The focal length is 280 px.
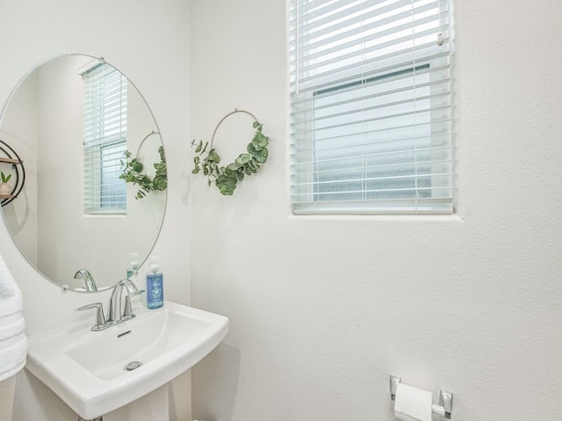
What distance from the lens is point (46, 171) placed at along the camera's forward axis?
3.30 feet

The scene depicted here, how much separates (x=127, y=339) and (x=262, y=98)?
44.8 inches

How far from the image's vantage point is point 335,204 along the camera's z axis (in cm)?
111

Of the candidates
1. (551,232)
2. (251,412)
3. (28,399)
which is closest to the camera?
(551,232)

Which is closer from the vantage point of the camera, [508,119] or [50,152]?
[508,119]

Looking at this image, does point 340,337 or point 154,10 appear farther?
point 154,10

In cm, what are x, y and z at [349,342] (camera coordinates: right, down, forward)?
(25, 49, 104)

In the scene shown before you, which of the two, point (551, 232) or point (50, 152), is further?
point (50, 152)

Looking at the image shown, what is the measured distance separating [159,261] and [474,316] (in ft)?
4.17

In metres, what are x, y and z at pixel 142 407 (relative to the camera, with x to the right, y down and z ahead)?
(-0.47, 0.67, 0.94)

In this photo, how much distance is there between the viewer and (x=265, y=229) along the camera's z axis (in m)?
1.22

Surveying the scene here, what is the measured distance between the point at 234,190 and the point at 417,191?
0.76m

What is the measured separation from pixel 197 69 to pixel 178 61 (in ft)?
0.33

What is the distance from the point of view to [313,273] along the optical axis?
111 cm

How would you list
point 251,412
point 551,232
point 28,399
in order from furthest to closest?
1. point 251,412
2. point 28,399
3. point 551,232

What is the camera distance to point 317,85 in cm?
114

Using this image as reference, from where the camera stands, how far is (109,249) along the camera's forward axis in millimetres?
1170

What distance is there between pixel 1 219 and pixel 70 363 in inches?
20.4

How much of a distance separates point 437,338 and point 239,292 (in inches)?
31.5

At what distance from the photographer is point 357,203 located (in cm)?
108

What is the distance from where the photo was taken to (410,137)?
3.22 ft

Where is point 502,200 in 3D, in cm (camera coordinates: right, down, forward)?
(63, -3, 82)

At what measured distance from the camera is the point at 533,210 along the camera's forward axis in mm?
785
